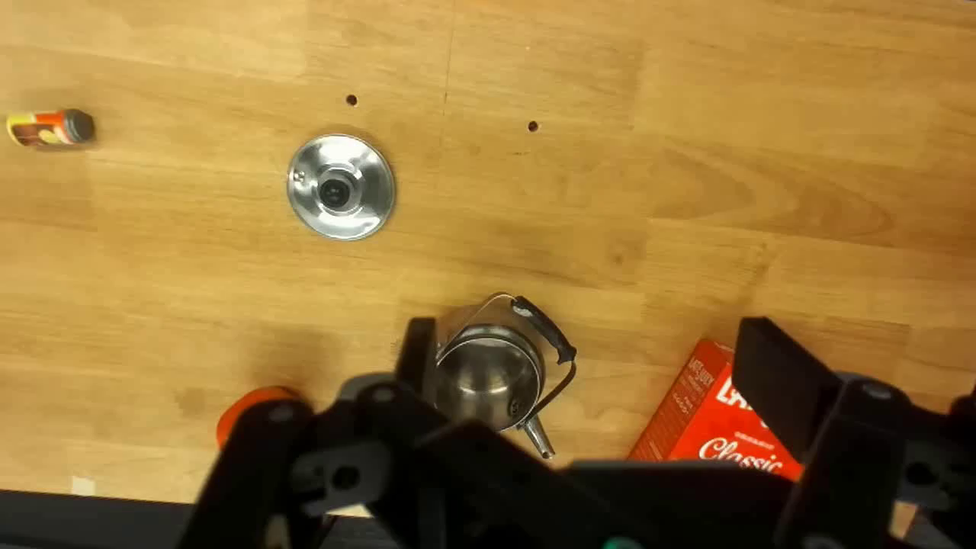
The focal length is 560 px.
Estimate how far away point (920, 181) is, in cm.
52.7
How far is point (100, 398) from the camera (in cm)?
57.0
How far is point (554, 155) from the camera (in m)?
0.51
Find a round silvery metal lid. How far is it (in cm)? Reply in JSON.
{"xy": [340, 184], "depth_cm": 48.2}
